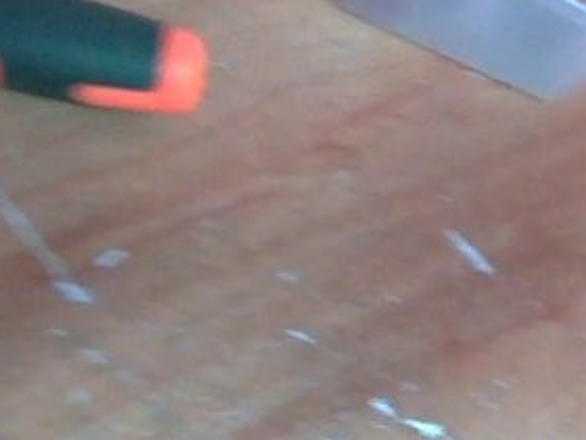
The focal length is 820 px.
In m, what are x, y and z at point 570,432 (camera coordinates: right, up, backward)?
(0.125, -0.096, -0.347)

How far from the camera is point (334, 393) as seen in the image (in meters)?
0.322

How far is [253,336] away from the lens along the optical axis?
0.322 m

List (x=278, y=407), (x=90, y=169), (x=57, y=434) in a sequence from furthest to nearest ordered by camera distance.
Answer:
(x=90, y=169), (x=278, y=407), (x=57, y=434)

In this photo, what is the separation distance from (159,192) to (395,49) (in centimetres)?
14.9

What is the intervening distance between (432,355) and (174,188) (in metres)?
0.126

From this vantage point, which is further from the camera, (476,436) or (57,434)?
(476,436)

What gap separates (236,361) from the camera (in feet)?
1.035

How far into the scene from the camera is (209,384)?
30.8 centimetres

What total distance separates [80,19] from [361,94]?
0.133 m

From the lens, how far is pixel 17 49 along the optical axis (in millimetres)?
313

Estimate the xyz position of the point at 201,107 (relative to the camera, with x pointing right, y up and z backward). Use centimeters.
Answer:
(-3.7, 4.6, -36.2)

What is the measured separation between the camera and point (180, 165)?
1.137ft

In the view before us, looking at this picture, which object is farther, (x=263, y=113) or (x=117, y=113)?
(x=263, y=113)

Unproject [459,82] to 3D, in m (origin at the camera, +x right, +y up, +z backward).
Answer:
(0.086, 0.070, -0.419)

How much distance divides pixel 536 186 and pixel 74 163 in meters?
0.219

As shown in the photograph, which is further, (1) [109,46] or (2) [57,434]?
(1) [109,46]

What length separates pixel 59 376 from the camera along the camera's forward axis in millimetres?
294

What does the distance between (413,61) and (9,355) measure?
236 mm

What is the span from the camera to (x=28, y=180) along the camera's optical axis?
0.324 metres

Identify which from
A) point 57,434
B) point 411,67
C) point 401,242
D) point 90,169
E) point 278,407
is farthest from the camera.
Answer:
point 411,67

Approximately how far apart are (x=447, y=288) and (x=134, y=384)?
14.2 centimetres

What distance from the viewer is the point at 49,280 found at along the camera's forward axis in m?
0.309
